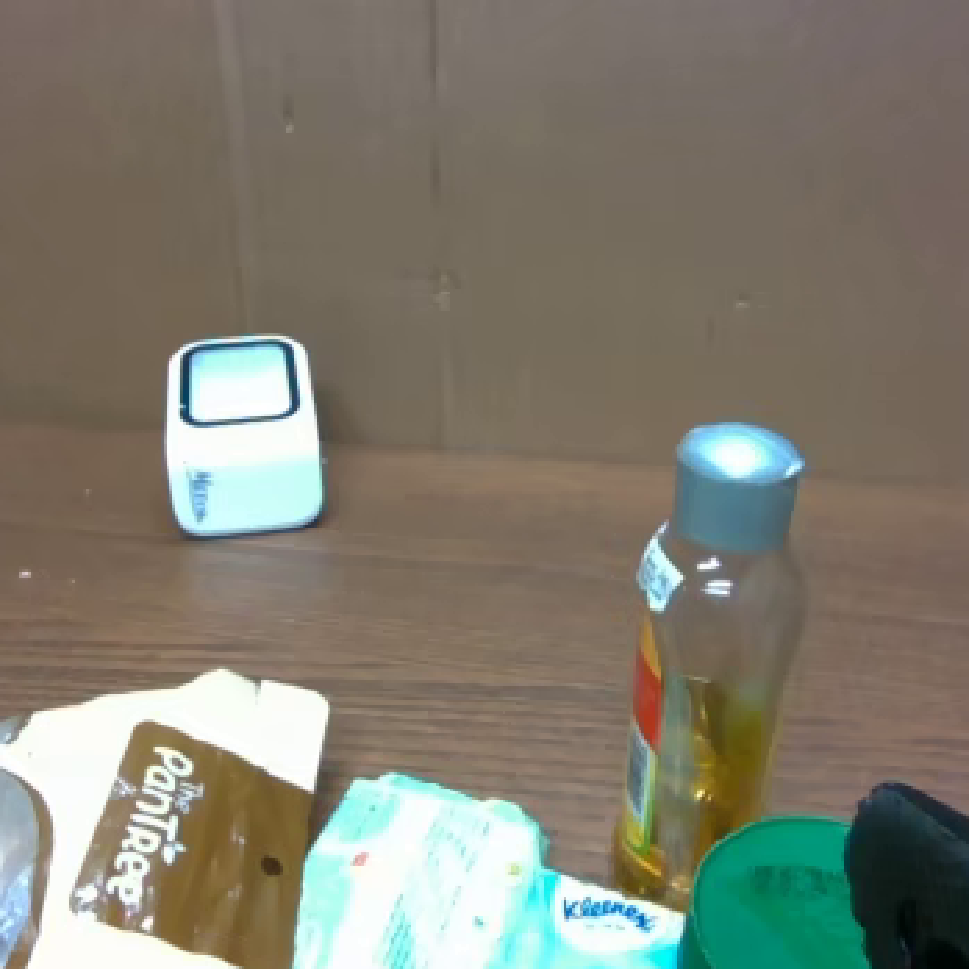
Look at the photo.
how far is the yellow bottle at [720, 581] in front of gripper along the direction its pointing
Use inches. A rough figure will do. -> 5 inches.
How far is the yellow bottle displaced sideways from the gripper fingers in inches? A rough figure will do. -> Right: 3 inches.
